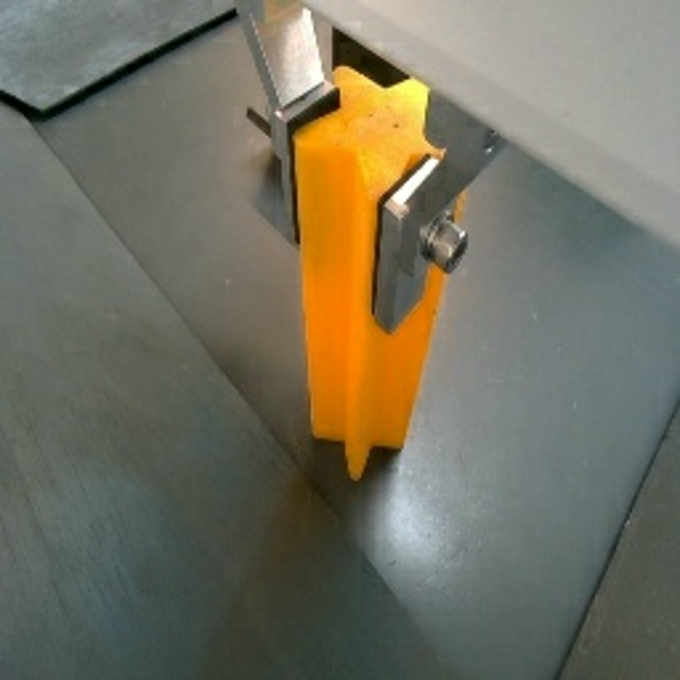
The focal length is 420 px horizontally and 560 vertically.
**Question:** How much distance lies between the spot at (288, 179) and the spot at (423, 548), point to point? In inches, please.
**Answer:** roughly 6.2 in

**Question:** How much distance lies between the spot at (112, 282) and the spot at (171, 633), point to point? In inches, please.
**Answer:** roughly 7.0 in

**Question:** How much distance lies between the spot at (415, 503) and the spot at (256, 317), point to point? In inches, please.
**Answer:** roughly 5.4 in

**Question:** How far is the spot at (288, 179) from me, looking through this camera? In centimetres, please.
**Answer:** roughly 13.9 cm

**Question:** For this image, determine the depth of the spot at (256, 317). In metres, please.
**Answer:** roughly 0.282 m

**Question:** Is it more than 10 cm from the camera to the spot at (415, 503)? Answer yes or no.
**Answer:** yes

